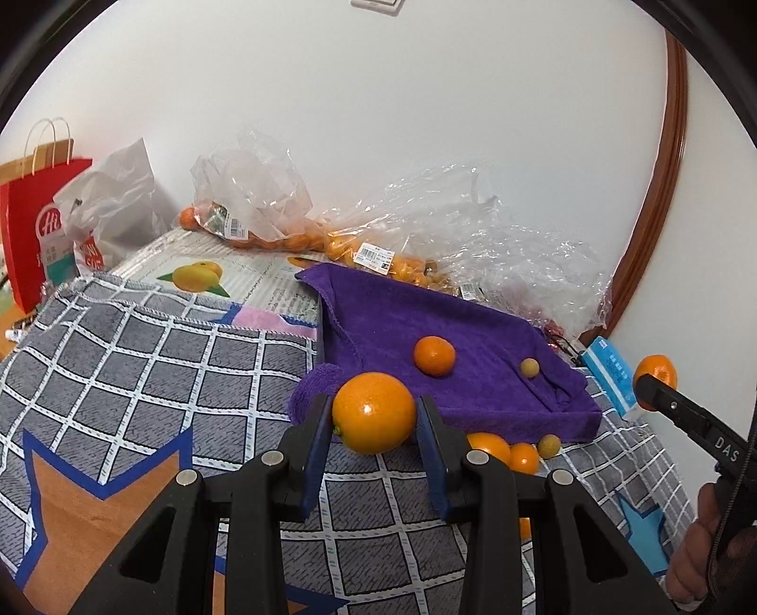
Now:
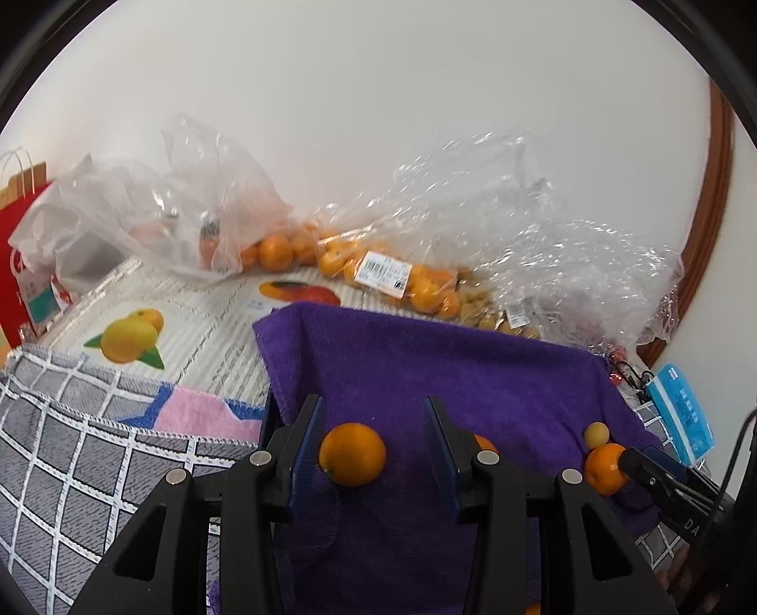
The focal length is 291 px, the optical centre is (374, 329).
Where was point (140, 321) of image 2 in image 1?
[203, 268]
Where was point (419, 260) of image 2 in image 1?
[399, 250]
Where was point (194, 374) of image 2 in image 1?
[254, 301]
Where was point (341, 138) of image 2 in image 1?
[347, 159]
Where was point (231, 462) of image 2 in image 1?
[291, 343]
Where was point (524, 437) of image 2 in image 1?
[473, 359]
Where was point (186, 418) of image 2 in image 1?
[255, 321]
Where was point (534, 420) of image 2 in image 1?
[481, 353]
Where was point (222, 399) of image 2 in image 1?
[277, 314]
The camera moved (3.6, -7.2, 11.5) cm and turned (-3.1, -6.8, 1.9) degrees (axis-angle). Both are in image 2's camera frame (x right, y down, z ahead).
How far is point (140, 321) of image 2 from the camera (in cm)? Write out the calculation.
Same point in image 1: (203, 268)
Lens distortion: too large to triangulate
Depth: about 18.8 cm
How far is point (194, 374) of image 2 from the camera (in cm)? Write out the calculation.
Same point in image 1: (254, 301)
Lens distortion: too large to triangulate
Depth: about 17.4 cm
